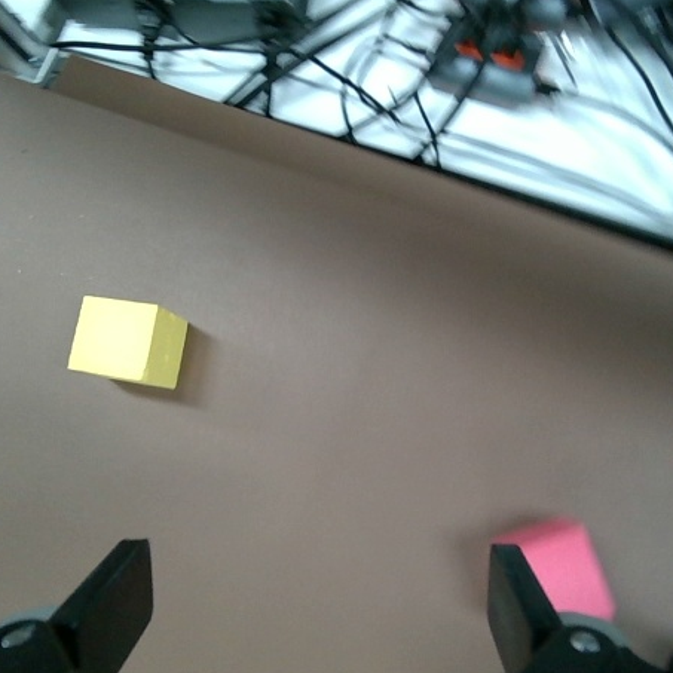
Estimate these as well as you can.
Working right-to-left across the frame, which of the block located at (x=556, y=545) and the yellow cube located at (x=127, y=340) gets handled last, the yellow cube located at (x=127, y=340) or the block located at (x=556, y=545)?
(a) the block (b) the yellow cube
(b)
Viewed in portrait after an anticlockwise quarter-turn, does the block located at (x=556, y=545) lie toward the top or bottom?
(a) bottom (b) top
(b)
